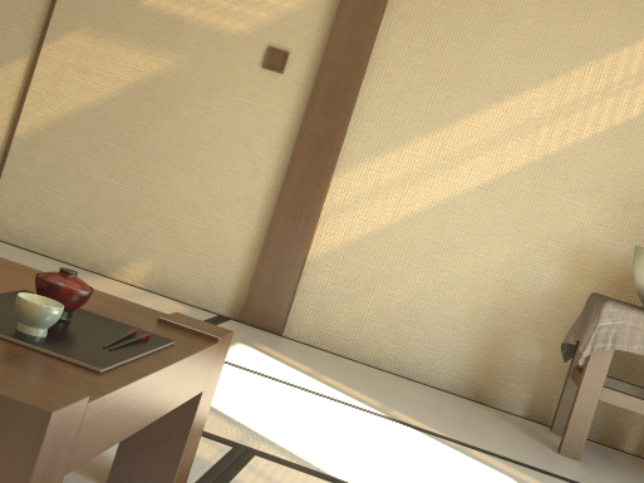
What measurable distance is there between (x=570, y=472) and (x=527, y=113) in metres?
1.61

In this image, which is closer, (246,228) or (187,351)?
(187,351)

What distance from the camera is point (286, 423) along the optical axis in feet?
10.7

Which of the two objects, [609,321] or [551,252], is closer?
[609,321]

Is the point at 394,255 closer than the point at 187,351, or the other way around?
the point at 187,351

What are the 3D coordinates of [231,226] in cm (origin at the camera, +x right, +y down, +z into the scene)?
(-40, -7, 495)

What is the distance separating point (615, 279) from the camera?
15.5 feet

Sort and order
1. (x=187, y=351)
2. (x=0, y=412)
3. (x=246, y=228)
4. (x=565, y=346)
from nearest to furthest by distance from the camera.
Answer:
(x=0, y=412)
(x=187, y=351)
(x=565, y=346)
(x=246, y=228)

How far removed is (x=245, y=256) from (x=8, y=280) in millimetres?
2807

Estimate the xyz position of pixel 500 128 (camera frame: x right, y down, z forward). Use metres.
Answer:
(0.77, -0.49, 4.77)

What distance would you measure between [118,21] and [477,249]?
1.91 meters

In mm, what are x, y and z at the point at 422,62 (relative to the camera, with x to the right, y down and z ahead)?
(438, -783, 4815)

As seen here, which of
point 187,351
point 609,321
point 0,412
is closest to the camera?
point 0,412

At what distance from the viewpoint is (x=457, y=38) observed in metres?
4.79

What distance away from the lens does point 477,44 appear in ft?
15.7

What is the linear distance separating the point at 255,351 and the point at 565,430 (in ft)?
3.89

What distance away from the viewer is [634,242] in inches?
185

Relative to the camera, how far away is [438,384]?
4.83m

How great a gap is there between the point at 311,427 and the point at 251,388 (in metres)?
0.34

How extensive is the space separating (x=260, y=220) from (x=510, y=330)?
1185 mm

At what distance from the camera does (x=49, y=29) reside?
5051mm

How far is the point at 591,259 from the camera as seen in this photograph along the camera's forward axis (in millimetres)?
4730

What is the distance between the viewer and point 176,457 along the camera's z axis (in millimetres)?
2208
